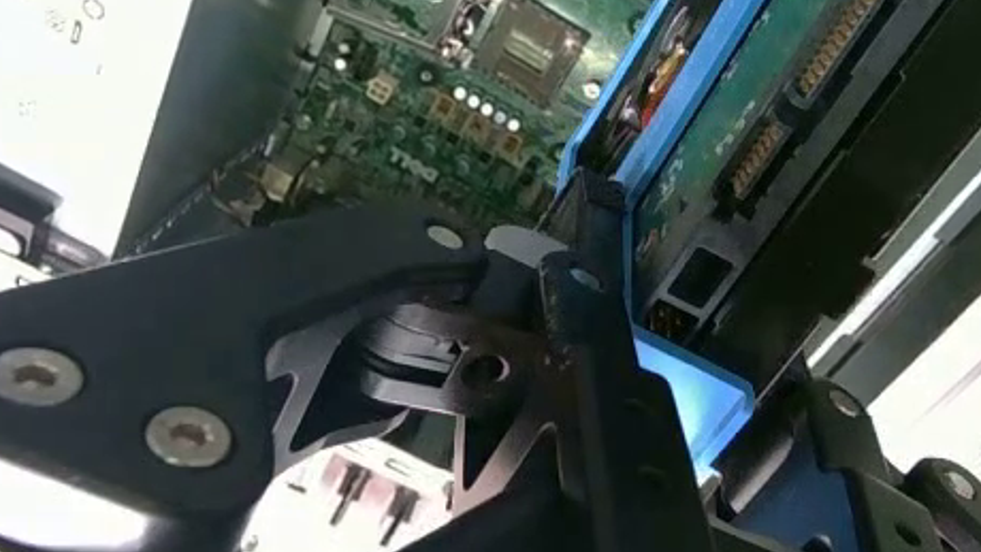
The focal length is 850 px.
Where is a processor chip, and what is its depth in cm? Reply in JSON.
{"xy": [534, 47], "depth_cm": 39.5}
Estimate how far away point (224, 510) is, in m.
0.064
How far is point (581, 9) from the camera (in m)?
0.385
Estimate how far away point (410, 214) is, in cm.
11.0
